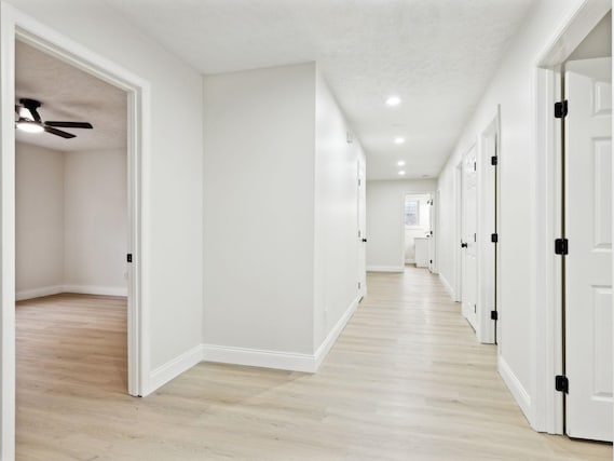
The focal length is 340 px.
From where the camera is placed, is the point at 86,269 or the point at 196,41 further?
the point at 86,269

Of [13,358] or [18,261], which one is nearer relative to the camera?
[13,358]

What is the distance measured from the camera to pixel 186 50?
8.55ft

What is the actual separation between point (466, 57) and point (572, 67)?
99 cm

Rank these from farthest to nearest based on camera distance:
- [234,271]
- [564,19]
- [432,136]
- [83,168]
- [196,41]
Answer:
[83,168] → [432,136] → [234,271] → [196,41] → [564,19]

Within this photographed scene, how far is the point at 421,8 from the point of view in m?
2.07

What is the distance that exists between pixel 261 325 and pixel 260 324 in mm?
13

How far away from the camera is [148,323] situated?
7.88ft

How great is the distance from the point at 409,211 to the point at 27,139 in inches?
396

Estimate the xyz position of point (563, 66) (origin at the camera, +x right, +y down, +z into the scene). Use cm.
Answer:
(142, -91, 188)

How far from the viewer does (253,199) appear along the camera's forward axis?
289 cm

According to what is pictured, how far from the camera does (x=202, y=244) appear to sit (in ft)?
9.95

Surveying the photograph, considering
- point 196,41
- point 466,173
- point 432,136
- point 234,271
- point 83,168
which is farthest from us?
point 83,168

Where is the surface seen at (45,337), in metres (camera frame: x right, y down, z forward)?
(-2.77, 1.14, 3.68)

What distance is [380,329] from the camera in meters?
3.87

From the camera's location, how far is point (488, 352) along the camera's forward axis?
316 cm

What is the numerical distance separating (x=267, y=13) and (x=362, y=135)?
314 cm

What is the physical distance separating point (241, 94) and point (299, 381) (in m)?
2.38

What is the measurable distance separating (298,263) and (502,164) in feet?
5.84

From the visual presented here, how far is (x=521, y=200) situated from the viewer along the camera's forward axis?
2.18 m

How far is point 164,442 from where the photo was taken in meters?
1.86

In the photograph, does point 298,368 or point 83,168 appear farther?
point 83,168

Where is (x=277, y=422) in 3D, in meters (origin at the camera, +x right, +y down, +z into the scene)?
(-0.17, 1.14, 2.04)
